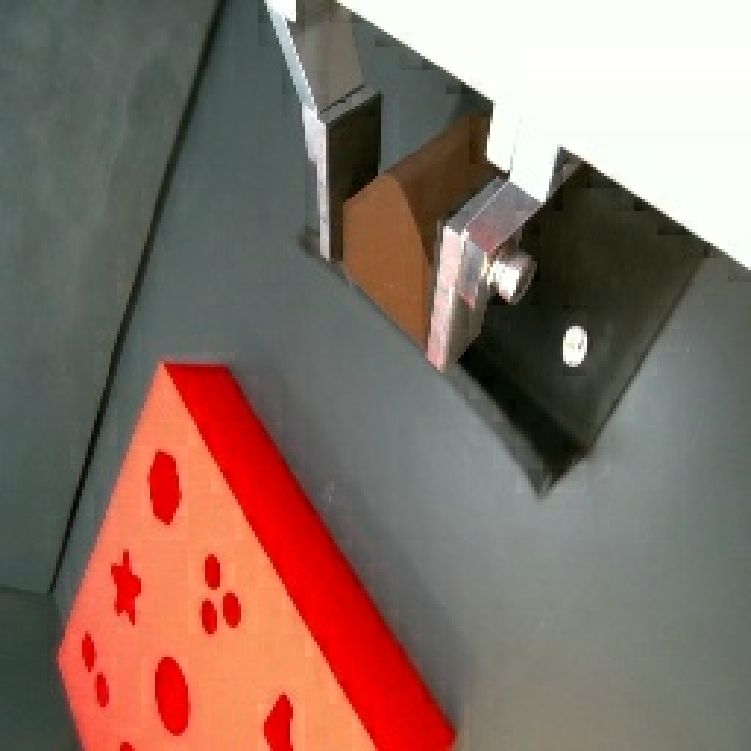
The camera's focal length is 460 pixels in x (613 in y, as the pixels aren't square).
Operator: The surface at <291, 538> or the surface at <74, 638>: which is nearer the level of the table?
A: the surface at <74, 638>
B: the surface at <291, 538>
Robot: B
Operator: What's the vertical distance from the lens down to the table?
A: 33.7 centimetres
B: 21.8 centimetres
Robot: B
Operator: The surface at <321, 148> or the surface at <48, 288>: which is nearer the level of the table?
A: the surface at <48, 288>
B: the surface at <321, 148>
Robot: A
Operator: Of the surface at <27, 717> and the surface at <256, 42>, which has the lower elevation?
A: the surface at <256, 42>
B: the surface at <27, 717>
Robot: A
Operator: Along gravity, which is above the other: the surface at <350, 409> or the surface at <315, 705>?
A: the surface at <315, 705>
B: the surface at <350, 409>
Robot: A
